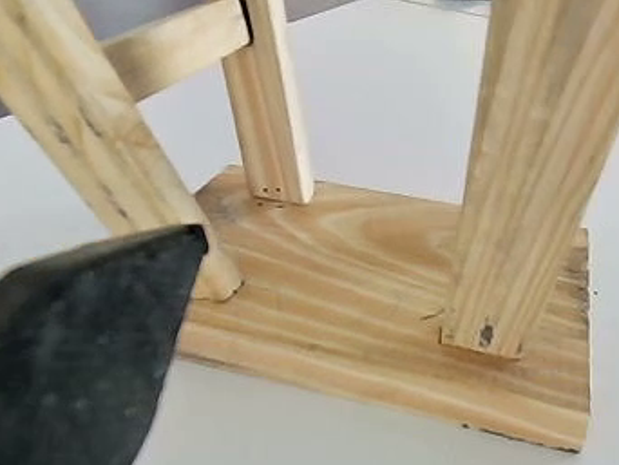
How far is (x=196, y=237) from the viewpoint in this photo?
102 mm

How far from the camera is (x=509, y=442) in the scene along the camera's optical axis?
0.214 metres

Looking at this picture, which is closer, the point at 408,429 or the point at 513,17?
the point at 513,17

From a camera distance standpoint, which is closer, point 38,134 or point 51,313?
point 51,313

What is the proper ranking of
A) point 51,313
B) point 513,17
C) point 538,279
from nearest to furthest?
1. point 51,313
2. point 513,17
3. point 538,279

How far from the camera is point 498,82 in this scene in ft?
0.458

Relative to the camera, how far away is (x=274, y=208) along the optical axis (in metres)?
0.324

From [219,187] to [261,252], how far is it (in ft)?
0.231

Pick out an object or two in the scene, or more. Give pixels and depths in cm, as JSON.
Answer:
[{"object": "seat board", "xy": [384, 337], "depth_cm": 24.1}]

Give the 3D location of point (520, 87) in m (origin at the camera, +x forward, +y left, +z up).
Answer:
(0.137, -0.056, 0.039)

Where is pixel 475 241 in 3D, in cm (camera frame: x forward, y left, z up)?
(18.3, -5.7, -0.3)

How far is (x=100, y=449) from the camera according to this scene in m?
0.077

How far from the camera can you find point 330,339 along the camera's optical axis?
24.3cm

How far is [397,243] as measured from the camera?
0.293 meters

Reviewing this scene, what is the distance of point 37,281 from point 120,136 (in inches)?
5.35

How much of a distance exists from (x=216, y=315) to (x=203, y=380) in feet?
0.094

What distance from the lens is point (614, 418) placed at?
217 mm
